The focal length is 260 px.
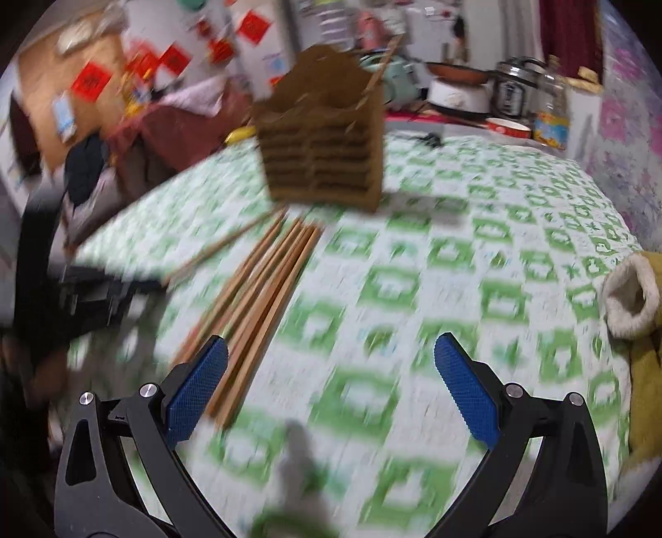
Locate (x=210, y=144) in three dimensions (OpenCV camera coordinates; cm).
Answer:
(-90.4, -90.1, 159.8)

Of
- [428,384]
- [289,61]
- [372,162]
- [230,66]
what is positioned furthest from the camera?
[230,66]

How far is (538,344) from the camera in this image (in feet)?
0.43

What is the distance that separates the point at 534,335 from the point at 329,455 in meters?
0.16

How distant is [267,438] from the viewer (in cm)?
11.6

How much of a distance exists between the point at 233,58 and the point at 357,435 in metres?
3.36

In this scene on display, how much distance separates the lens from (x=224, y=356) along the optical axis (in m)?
0.10

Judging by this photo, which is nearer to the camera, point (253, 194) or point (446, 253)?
point (446, 253)

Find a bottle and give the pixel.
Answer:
[550,112]

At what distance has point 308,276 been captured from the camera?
214 millimetres

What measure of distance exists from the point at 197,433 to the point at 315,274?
0.507 feet

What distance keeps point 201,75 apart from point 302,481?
3.25 m

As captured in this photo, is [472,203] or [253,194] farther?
[253,194]

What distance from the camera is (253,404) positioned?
0.13 m

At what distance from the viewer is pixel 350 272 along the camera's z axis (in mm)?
211

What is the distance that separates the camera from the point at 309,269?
219 millimetres

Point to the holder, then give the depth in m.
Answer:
[327,141], 0.241 m

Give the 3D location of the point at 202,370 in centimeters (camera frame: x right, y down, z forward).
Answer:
(-4.9, 4.0, 8.3)

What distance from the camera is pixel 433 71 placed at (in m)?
0.61
